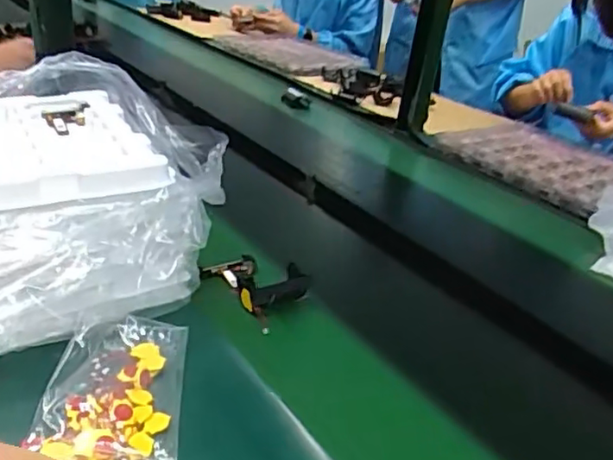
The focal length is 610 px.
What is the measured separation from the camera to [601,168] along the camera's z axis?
44.34 inches

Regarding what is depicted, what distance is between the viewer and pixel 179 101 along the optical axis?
4.236ft

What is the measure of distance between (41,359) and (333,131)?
2.810ft

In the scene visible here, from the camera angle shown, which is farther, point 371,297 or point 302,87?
point 302,87

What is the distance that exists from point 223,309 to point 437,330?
0.779 ft

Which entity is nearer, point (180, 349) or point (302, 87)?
point (180, 349)

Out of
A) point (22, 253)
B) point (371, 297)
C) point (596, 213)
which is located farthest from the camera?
point (596, 213)

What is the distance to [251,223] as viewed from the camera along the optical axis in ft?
2.821

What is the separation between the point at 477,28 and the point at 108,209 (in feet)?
4.720

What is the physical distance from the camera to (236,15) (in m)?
1.956

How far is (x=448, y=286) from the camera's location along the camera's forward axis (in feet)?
2.424

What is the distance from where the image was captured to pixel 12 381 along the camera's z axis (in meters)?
0.538

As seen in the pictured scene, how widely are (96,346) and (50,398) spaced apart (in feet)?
0.270

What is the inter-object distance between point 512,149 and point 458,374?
664 mm

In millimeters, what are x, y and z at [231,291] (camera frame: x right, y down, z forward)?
(-84, 69, 675)

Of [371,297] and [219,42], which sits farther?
[219,42]

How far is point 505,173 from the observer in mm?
1067

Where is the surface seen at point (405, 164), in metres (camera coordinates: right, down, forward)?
(0.182, -0.119, 1.173)

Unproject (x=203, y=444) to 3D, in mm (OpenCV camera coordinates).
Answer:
(-80, 166, 455)

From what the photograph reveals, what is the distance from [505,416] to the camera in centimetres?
57.9

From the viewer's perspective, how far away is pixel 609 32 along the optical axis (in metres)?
1.257

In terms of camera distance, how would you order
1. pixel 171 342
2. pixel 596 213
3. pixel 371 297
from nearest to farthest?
pixel 171 342
pixel 371 297
pixel 596 213

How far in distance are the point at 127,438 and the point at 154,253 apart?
0.644 ft
